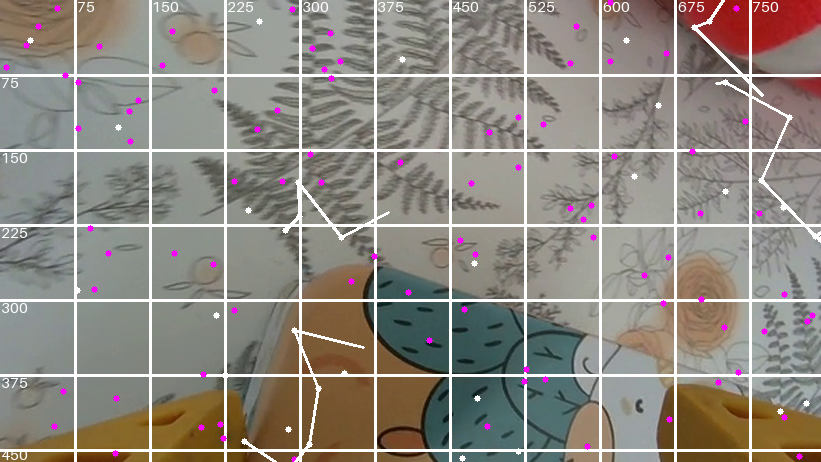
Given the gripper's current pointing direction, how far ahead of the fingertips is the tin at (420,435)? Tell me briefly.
0.7 cm.
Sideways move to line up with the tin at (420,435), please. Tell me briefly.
0.6 cm left, approximately.
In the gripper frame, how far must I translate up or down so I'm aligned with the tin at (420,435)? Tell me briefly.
I'd say 1.2 cm down.
